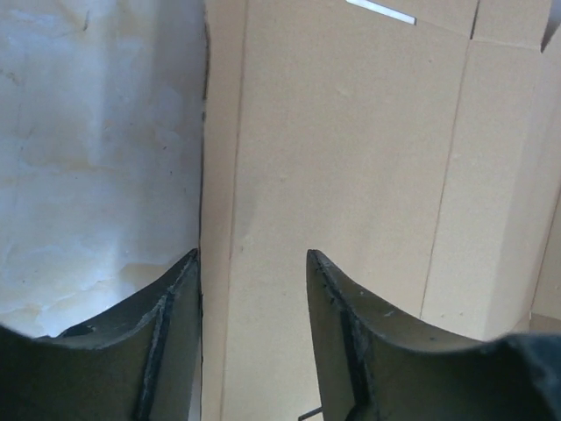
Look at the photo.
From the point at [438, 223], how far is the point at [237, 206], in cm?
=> Roughly 17.0cm.
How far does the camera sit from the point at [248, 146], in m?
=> Roughly 0.173m.
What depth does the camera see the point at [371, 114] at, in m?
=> Roughly 0.213m.
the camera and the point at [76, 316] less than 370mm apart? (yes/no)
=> Yes.
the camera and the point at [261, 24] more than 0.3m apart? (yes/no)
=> No.
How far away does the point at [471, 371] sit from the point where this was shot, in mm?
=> Roughly 44mm.
